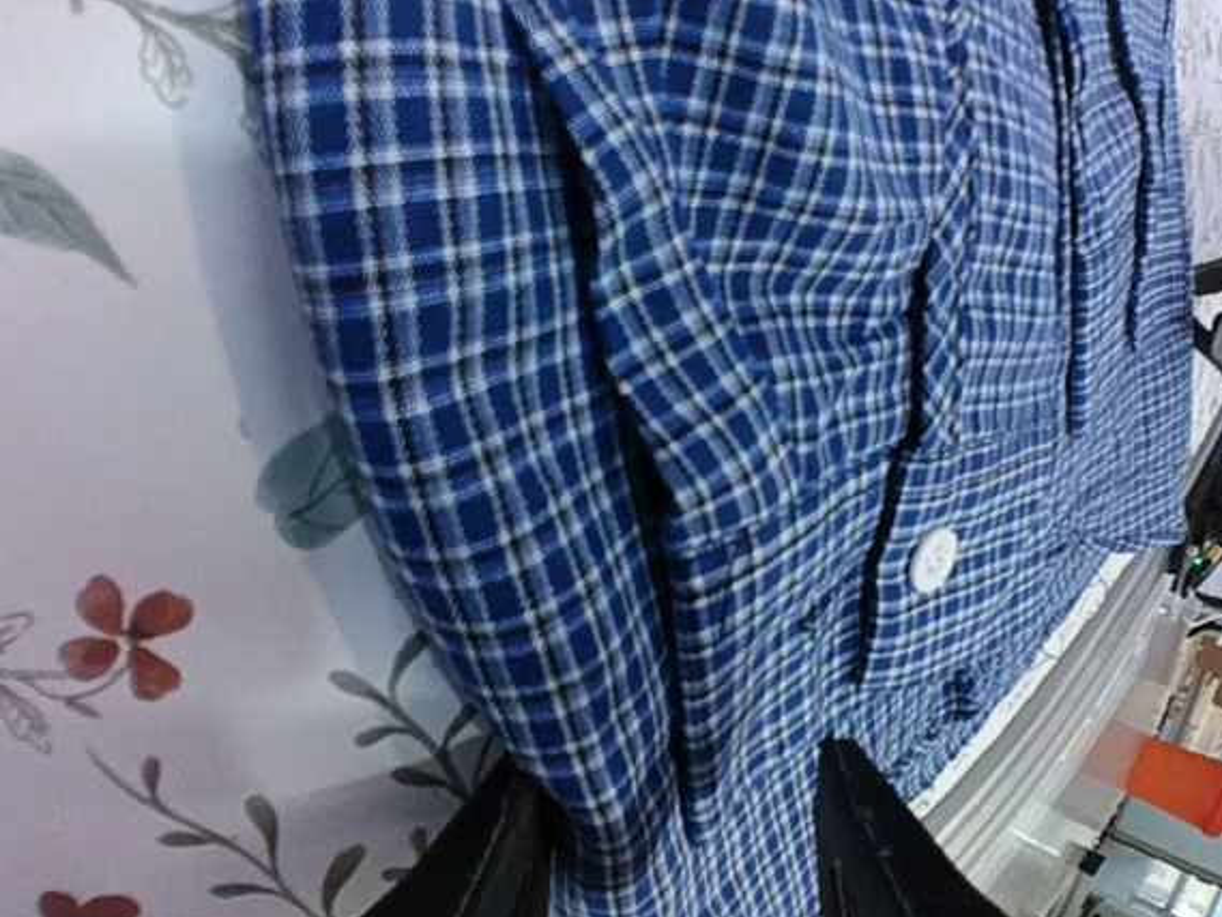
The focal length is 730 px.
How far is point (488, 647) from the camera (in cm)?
7.1
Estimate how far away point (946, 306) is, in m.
0.112
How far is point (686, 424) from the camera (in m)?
0.083
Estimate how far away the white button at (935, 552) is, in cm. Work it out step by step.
True size: about 1.3 cm
Opposite edges: (922, 593), (944, 527)
Size in the image = sqrt((944 - 922)^2 + (593 - 527)^2) = 70 px
Depth = focal length * true size / size in the image = 730 * 1.3 / 70 = 13.6 cm
